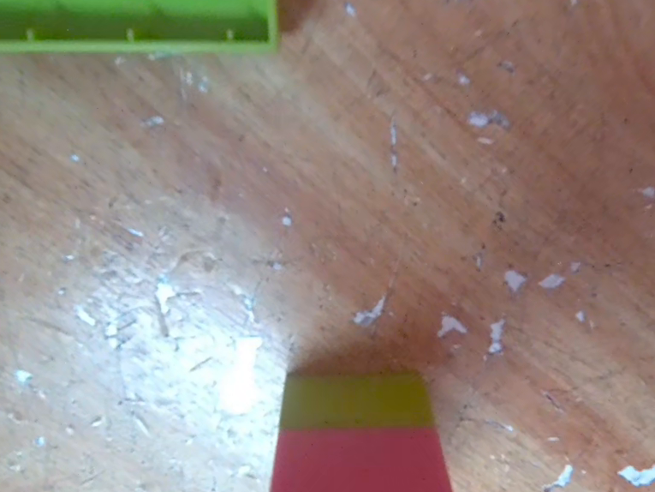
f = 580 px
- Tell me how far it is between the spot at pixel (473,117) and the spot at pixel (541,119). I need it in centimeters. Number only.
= 1.3
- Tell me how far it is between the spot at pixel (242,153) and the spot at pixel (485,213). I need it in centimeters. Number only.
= 4.9
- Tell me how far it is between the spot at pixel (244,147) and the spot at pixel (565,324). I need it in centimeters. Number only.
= 7.6
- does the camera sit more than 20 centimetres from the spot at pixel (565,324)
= no
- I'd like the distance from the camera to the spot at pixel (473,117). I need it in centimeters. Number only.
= 10.9
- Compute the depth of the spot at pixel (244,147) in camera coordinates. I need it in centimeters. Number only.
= 11.2
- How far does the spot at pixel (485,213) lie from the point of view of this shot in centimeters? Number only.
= 11.4
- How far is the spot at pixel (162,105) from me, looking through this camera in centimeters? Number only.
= 11.0
